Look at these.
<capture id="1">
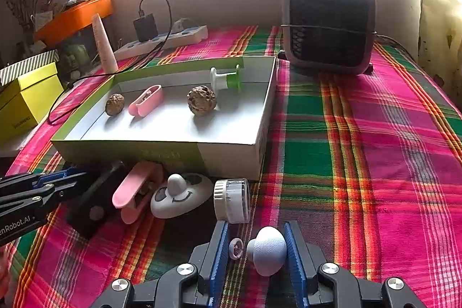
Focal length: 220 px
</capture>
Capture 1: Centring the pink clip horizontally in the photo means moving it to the right.
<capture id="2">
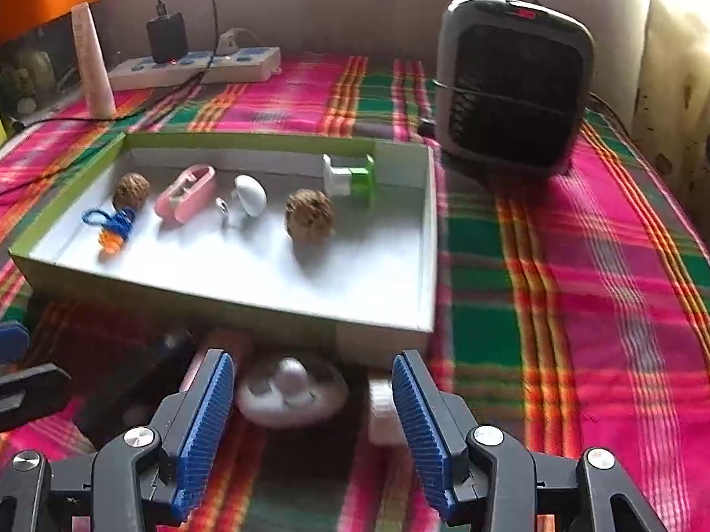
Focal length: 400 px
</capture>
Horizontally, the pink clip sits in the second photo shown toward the left.
